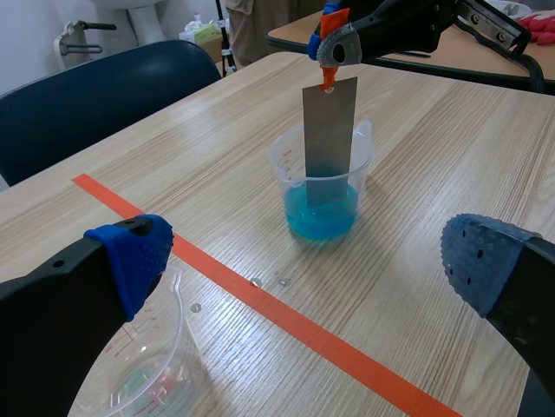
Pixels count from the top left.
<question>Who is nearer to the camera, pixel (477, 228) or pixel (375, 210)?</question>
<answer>pixel (477, 228)</answer>
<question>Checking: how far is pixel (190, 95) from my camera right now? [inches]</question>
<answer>25.4</answer>
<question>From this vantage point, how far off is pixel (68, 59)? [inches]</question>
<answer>70.6</answer>
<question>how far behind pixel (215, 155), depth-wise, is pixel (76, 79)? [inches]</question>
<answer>3.9</answer>
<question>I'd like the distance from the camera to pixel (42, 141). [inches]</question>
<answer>21.4</answer>
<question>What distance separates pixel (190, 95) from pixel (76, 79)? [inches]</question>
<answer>7.5</answer>
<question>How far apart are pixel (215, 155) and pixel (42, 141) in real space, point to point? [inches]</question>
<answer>11.8</answer>
